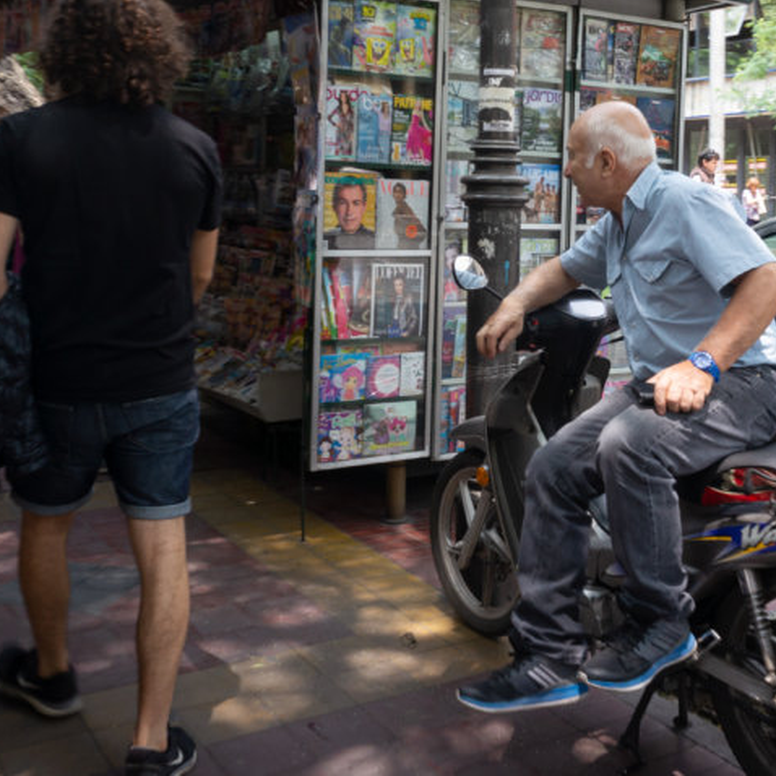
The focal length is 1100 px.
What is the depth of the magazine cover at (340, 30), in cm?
528.5
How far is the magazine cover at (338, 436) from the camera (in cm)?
546.5
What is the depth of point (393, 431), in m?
5.625
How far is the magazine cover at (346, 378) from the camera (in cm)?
547.7
